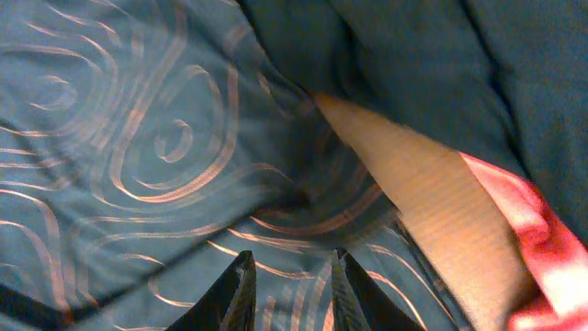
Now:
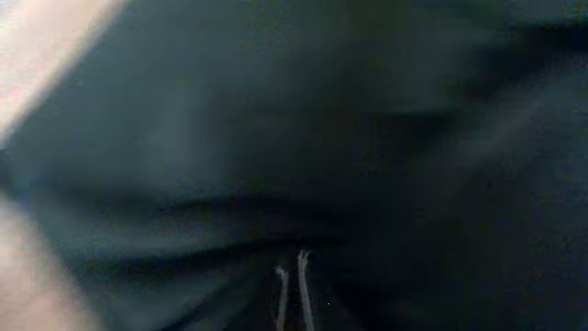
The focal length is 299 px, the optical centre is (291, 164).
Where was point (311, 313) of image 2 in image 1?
on the gripper
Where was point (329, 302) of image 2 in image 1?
on the gripper
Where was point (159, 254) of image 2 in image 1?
out of view
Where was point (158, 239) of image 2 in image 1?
out of view
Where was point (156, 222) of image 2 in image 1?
out of view
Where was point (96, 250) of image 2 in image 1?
out of view
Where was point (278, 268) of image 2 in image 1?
on the gripper
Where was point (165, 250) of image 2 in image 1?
out of view
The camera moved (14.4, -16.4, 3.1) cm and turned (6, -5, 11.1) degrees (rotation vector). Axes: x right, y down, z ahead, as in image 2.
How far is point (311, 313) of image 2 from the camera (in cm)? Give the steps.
Same point in image 1: it moves with the camera, so can't triangulate
Depth by eye ~ 5.8 cm
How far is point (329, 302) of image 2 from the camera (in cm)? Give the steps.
Same point in image 1: it moves with the camera, so can't triangulate
Depth by eye ~ 6.2 cm
